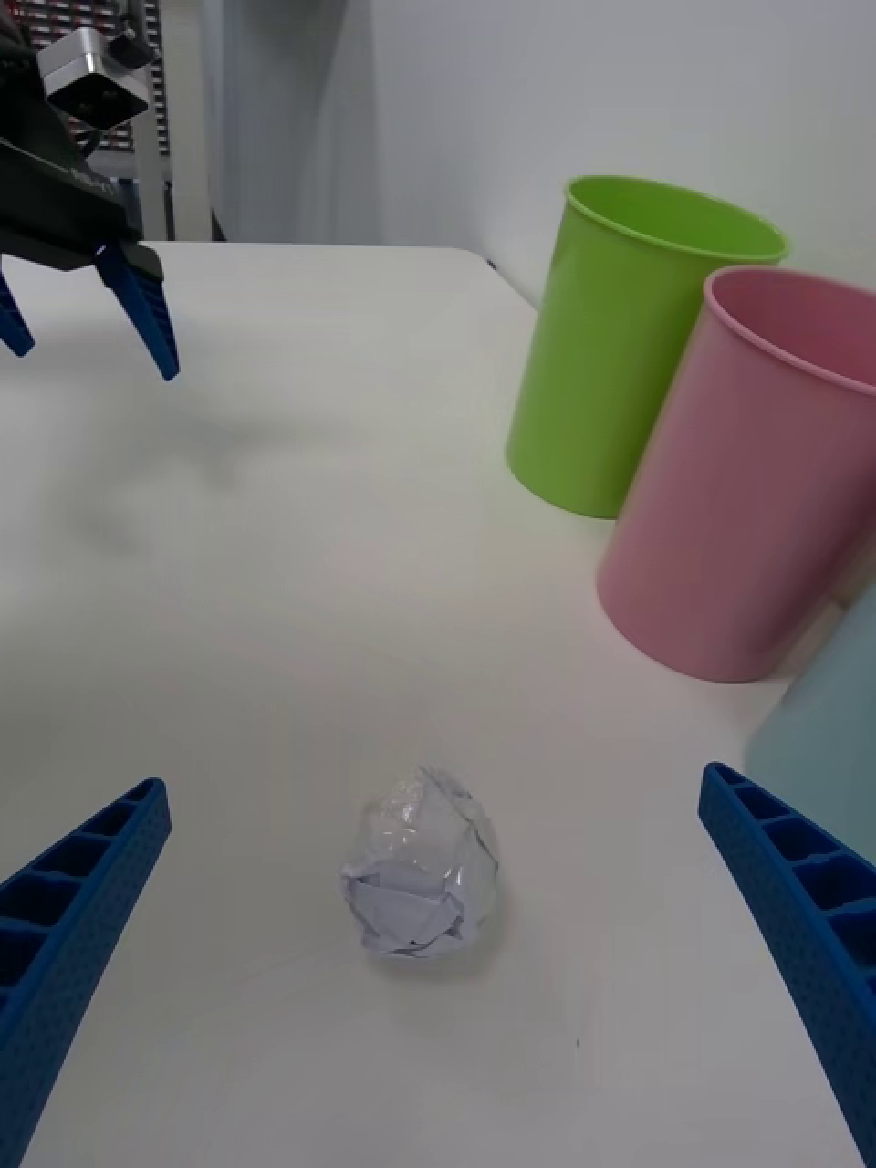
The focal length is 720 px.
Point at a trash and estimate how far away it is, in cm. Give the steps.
Location: (426, 864)
Opposite edges: (346, 897), (495, 841)
Size in pixels = √((495 - 346)² + (897 - 841)²) = 159 px
Physical size ≈ 7.0 cm
Depth = focal length · physical size / size in pixels = 720 · 7.0 / 159 = 31.7 cm
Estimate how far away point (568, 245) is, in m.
0.496
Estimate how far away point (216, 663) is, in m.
0.433
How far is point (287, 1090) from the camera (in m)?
0.287
